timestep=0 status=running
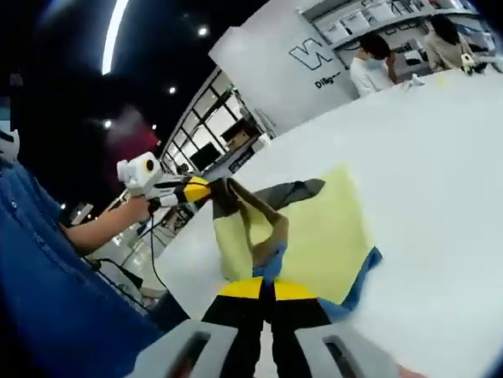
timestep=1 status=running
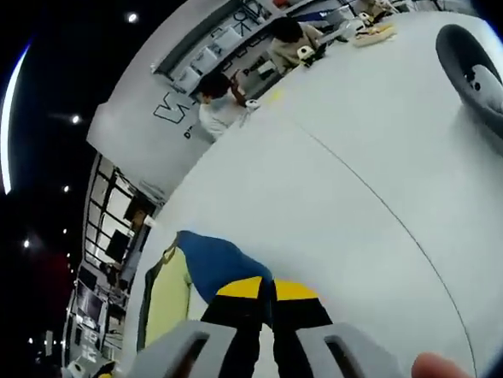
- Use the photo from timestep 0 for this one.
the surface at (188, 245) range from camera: 732 millimeters.
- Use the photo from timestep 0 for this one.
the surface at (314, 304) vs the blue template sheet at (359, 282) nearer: The surface at (314, 304).
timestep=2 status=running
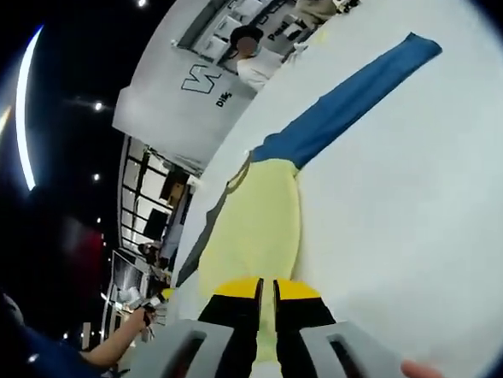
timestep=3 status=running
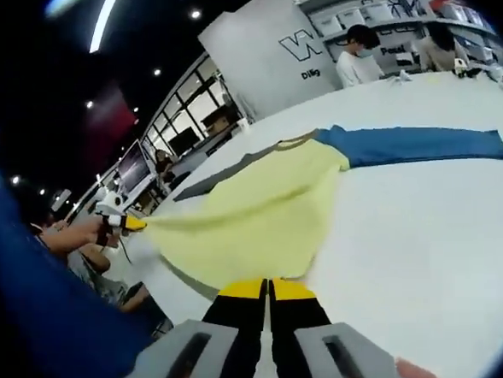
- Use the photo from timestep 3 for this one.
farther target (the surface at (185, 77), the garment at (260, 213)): The surface at (185, 77).
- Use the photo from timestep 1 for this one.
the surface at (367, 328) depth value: 82 millimeters.
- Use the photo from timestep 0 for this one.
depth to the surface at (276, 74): 2395 millimeters.
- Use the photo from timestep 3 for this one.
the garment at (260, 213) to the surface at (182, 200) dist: 463 millimeters.
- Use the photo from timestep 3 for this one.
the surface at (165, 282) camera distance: 268 millimeters.
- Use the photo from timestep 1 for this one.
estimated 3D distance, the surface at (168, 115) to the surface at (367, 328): 2980 millimeters.
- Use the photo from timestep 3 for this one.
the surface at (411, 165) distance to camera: 172 millimeters.
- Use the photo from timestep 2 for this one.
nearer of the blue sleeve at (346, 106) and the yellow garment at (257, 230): The blue sleeve.
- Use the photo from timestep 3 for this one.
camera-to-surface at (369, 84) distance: 698 millimeters.
